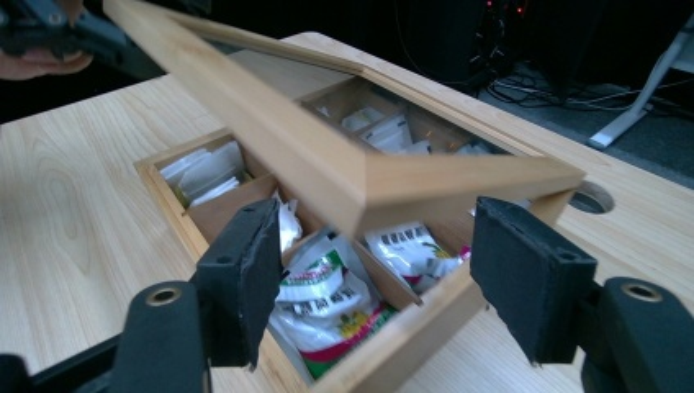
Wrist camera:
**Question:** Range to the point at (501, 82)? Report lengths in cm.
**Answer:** The point at (501, 82) sits about 190.7 cm away.

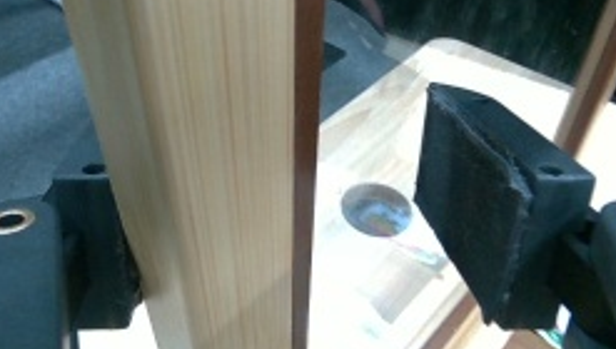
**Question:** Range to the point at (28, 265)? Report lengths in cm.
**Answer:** The point at (28, 265) sits about 6.3 cm away.

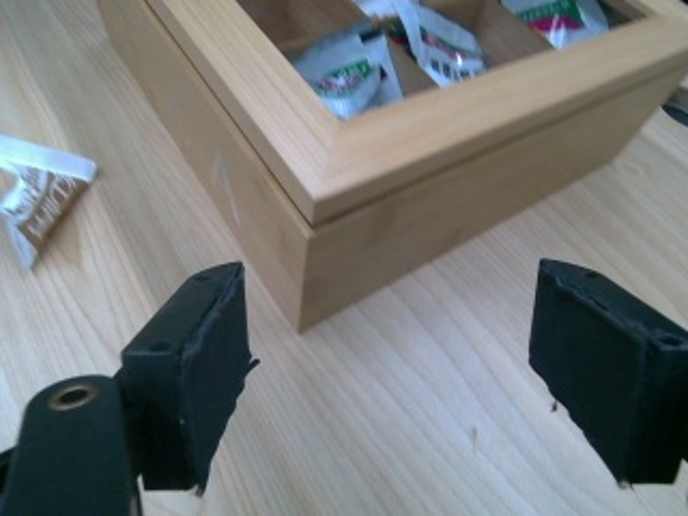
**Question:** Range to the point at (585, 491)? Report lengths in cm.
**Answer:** The point at (585, 491) sits about 18.3 cm away.

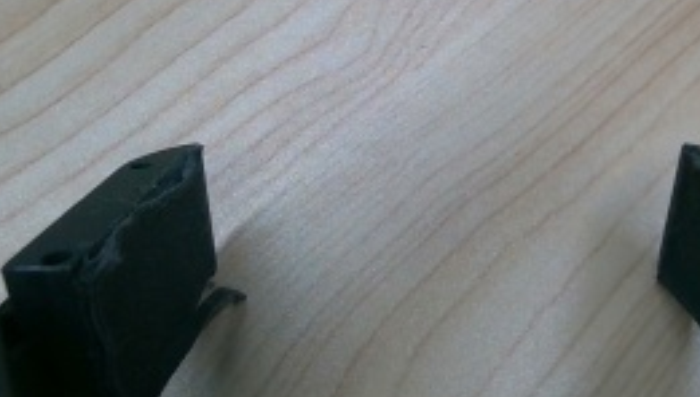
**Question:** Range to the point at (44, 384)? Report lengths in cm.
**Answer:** The point at (44, 384) sits about 6.5 cm away.

